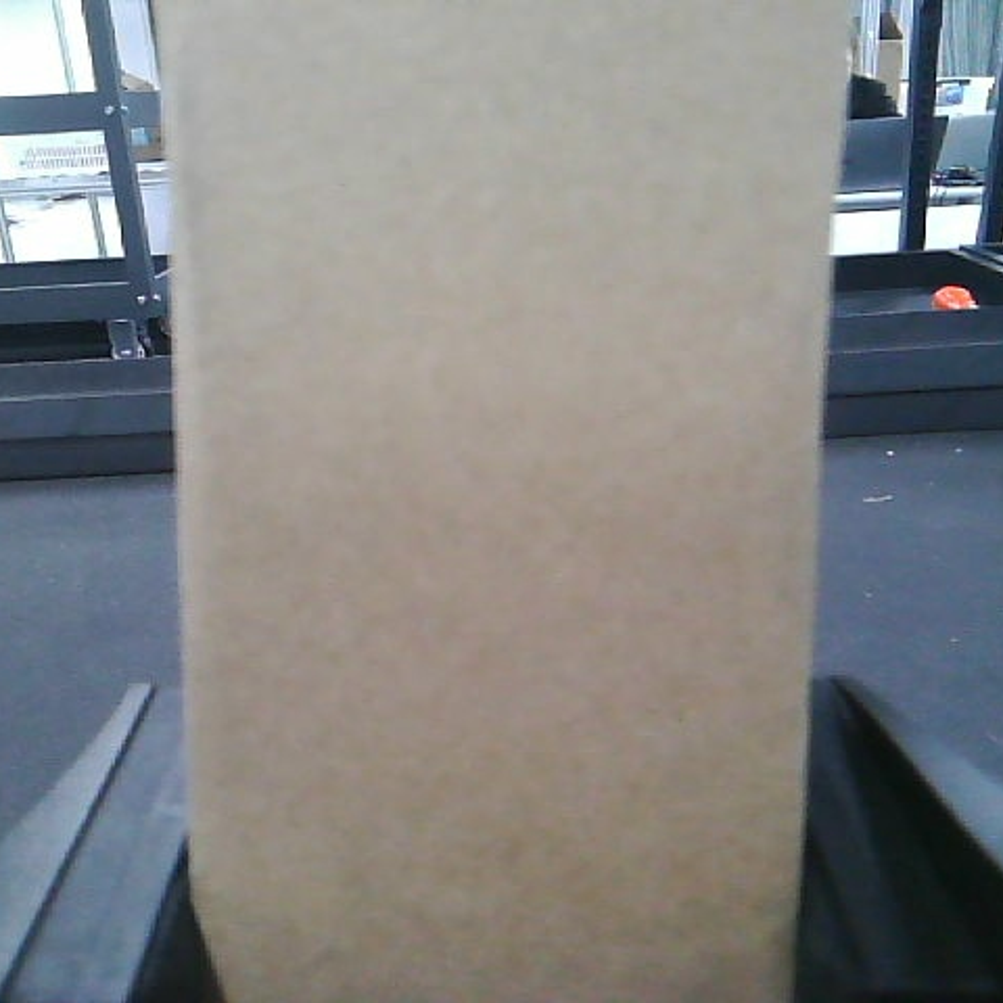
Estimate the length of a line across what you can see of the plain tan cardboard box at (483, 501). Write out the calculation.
Physical size ≈ 5.0 cm
Opposite edges: (178, 501), (818, 501)
Size in pixels = 818 − 178 = 640 px
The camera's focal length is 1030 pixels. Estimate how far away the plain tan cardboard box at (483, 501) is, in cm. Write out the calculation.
Depth = focal length × physical size / size in pixels = 1030 × 5.0 / 640 = 8.0 cm
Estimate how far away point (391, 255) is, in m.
0.07
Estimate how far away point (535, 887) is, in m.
0.08
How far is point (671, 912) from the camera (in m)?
0.08
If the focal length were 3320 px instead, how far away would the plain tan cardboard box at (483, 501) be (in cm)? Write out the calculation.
Depth = focal length × physical size / size in pixels = 3320 × 5.0 / 640 = 25.9 cm
